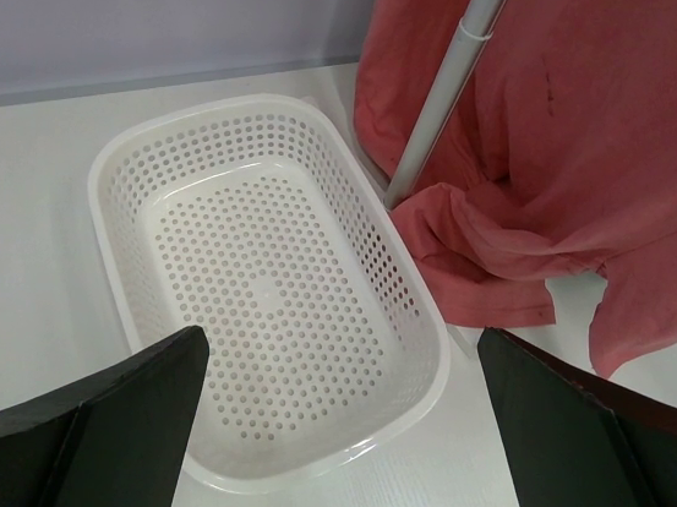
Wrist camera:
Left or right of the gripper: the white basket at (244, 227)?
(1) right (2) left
2
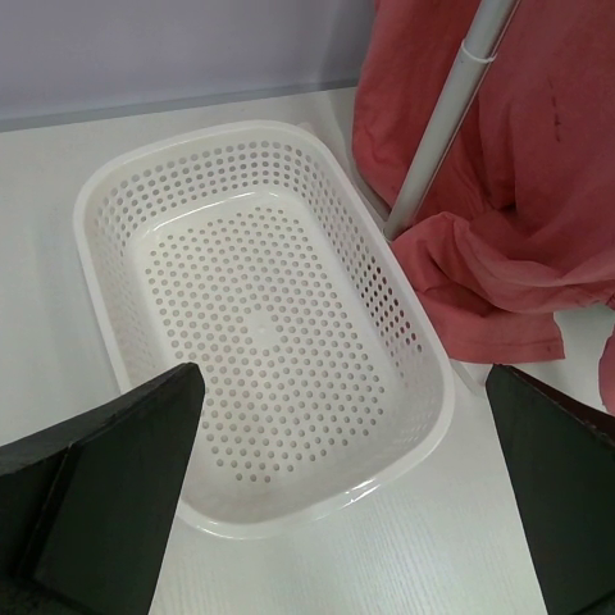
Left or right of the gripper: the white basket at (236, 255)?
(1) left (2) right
1
